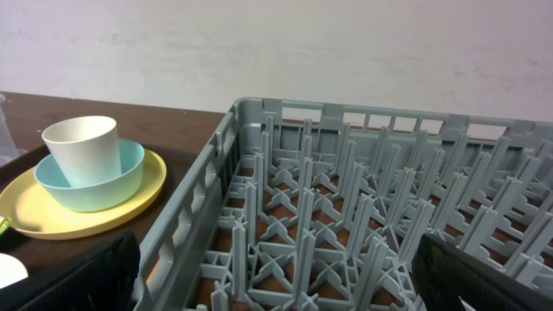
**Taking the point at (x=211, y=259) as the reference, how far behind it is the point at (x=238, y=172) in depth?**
The depth gap between the point at (x=211, y=259) and the farther point at (x=238, y=172) is 5.4 inches.

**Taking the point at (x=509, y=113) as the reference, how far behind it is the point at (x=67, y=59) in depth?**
The depth gap between the point at (x=509, y=113) and the farther point at (x=67, y=59) is 3.4 inches.

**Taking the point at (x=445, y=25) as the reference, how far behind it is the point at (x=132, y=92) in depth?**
The depth gap between the point at (x=445, y=25) and the farther point at (x=132, y=92) is 6.1 inches.

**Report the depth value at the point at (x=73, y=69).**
In camera coordinates, the point at (x=73, y=69) has a depth of 25.1 inches.

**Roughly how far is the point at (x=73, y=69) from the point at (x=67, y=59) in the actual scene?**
The direct distance between the point at (x=73, y=69) and the point at (x=67, y=59) works out to 0.9 inches.

